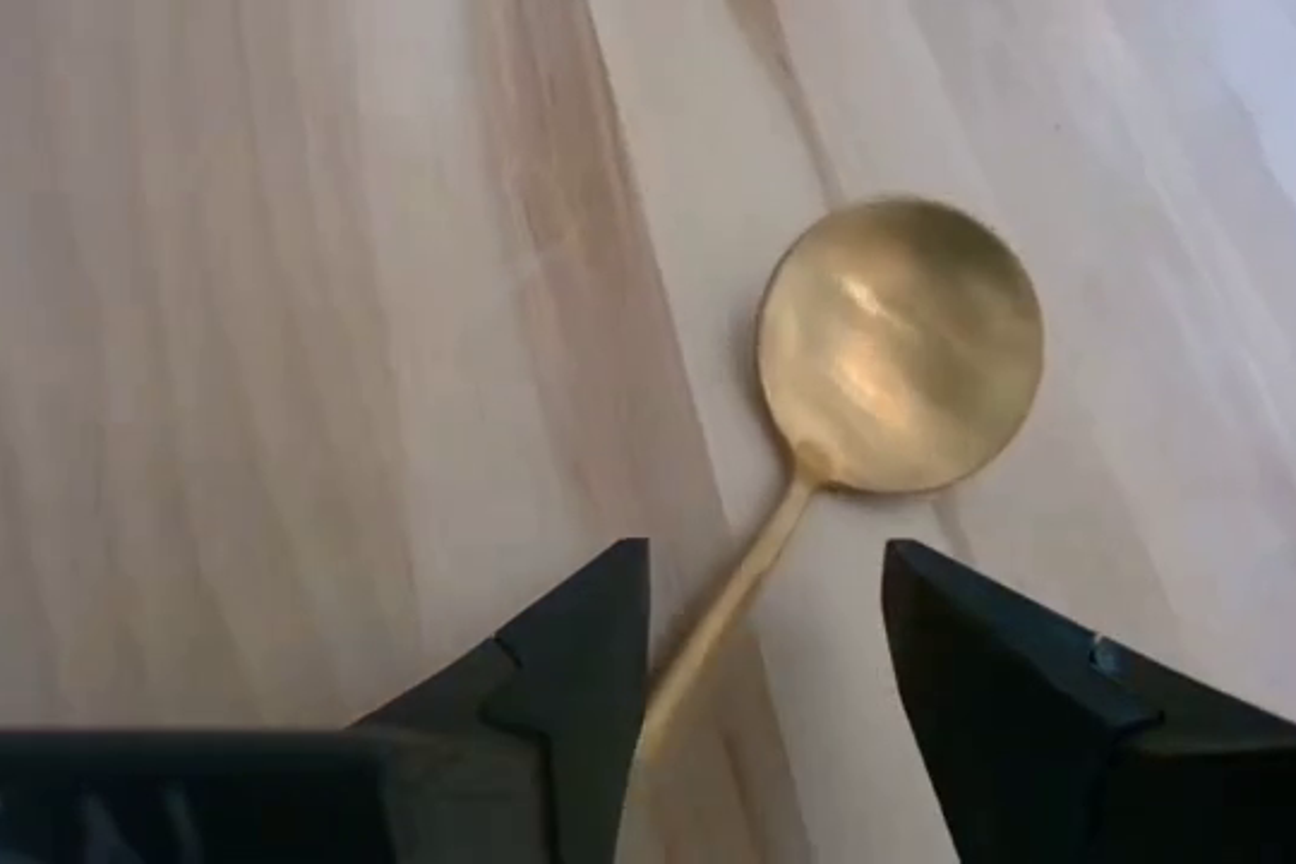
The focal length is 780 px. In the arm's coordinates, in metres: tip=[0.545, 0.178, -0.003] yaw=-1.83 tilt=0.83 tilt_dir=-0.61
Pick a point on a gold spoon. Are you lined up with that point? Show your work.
Gold spoon: at (901, 313)
Where the gripper would land if it went straight down: (696, 599)
Gap right in the image ≈ 0.029 m
Gap up in the image ≈ 0.048 m
Image right, in the arm's axes = (cos(yaw), sin(yaw)) = (cos(-1.83), sin(-1.83)) = (-0.256, -0.967)
Image up, in the arm's axes = (-sin(yaw), cos(yaw)) = (0.967, -0.256)
Move = gap right * image right + gap up * image up = 0.029 * (-0.256, -0.967) + 0.048 * (0.967, -0.256) = (0.039, -0.040) m
New position = tip + move = (0.545, 0.178) + (0.039, -0.040) = (0.584, 0.138) m
Distance to move = sqrt(0.039^2 + (-0.040)^2) = 0.056 m
Lined up (within 0.02 m)? 0.056 >= 0.02, so no
